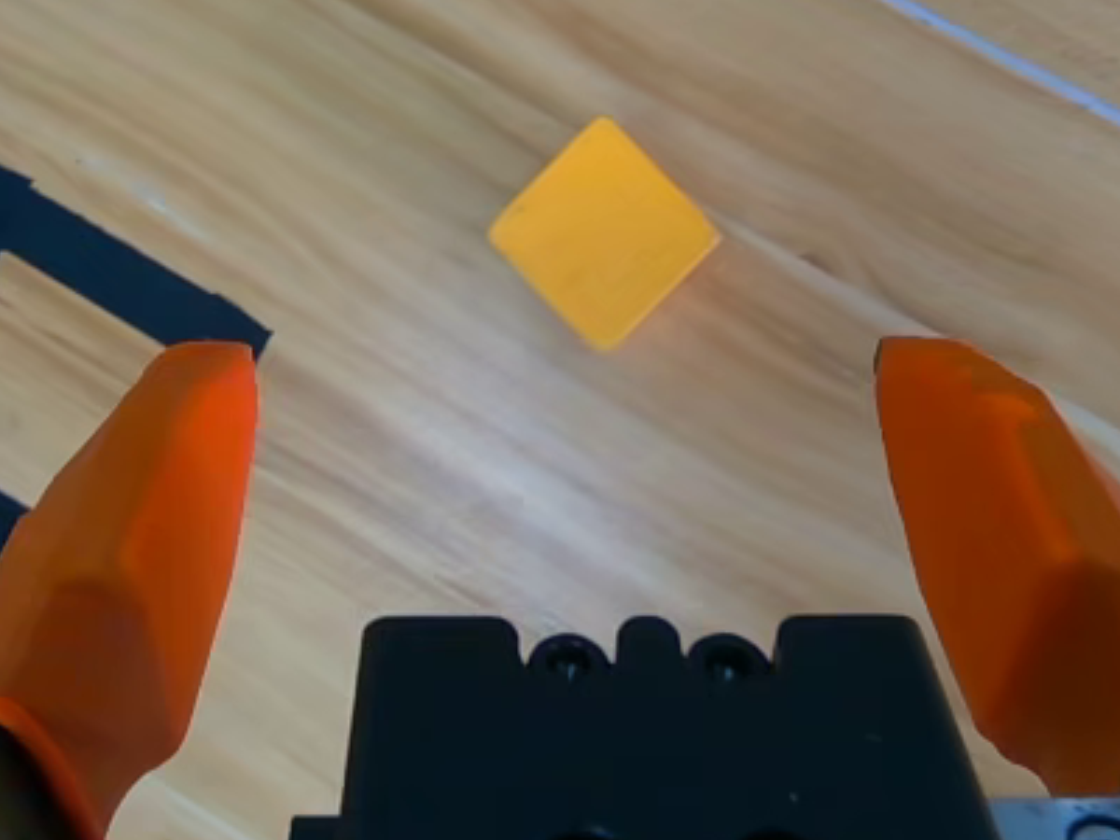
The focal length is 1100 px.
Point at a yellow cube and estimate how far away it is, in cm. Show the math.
Position in the image: (603, 231)
Edges: (541, 173), (664, 296)
Size in pixels = √((664 − 541)² + (296 − 173)²) = 174 px
True size ≈ 3.9 cm
Distance from the camera = focal length × true size ÷ size in pixels = 1100 × 3.9 ÷ 174 = 24.7 cm
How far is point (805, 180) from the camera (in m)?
0.277
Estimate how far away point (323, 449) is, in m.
0.301
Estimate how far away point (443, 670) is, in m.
0.078
